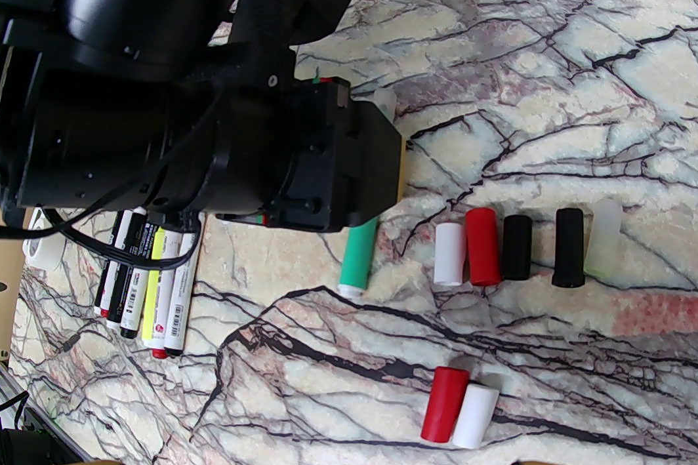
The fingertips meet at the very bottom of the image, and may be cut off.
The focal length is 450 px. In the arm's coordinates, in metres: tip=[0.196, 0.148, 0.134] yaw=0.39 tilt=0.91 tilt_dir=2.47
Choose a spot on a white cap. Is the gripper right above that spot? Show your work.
White cap: at (481, 399)
Going straight down, the gripper lands at: (468, 408)
Gap right in the image ≈ 0.007 m
Gap up in the image ≈ 0.004 m
Image right, in the arm's axes = (cos(yaw), sin(yaw)) = (cos(0.39), sin(0.39)) = (0.925, 0.380)
Image up, in the arm's axes = (-sin(yaw), cos(yaw)) = (-0.380, 0.925)
Move = gap right · image right + gap up · image up = 0.007 · (0.925, 0.380) + 0.004 · (-0.380, 0.925) = (0.005, 0.006) m
Goal = tip + move = (0.196, 0.148) + (0.005, 0.006) = (0.201, 0.154) m
Distance to move = √(0.005² + 0.006²) = 0.008 m
Lined up (within 0.02 m)? 0.008 < 0.02, so yes
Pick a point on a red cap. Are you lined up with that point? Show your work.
Red cap: at (449, 385)
Going straight down, the gripper lands at: (468, 408)
Gap right in the image ≈ -0.009 m
Gap up in the image ≈ 0.012 m
Image right, in the arm's axes = (cos(yaw), sin(yaw)) = (cos(0.39), sin(0.39)) = (0.925, 0.380)
Image up, in the arm's axes = (-sin(yaw), cos(yaw)) = (-0.380, 0.925)
Move = gap right · image right + gap up · image up = -0.009 · (0.925, 0.380) + 0.012 · (-0.380, 0.925) = (-0.013, 0.008) m
Goal = tip + move = (0.196, 0.148) + (-0.013, 0.008) = (0.183, 0.156) m
Distance to move = √((-0.013)² + 0.008²) = 0.015 m
Lined up (within 0.02 m)? 0.015 < 0.02, so yes
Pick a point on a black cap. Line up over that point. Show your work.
Black cap: at (569, 276)
Going straight down, the gripper lands at: (468, 408)
Gap right in the image ≈ 0.054 m
Gap up in the image ≈ 0.058 m
Image right, in the arm's axes = (cos(yaw), sin(yaw)) = (cos(0.39), sin(0.39)) = (0.925, 0.380)
Image up, in the arm's axes = (-sin(yaw), cos(yaw)) = (-0.380, 0.925)
Move = gap right · image right + gap up · image up = 0.054 · (0.925, 0.380) + 0.058 · (-0.380, 0.925) = (0.028, 0.074) m
Goal = tip + move = (0.196, 0.148) + (0.028, 0.074) = (0.224, 0.222) m
Distance to move = √(0.028² + 0.074²) = 0.079 m
Lined up before moving (within 0.02 m)? 0.079 ≥ 0.02, so no
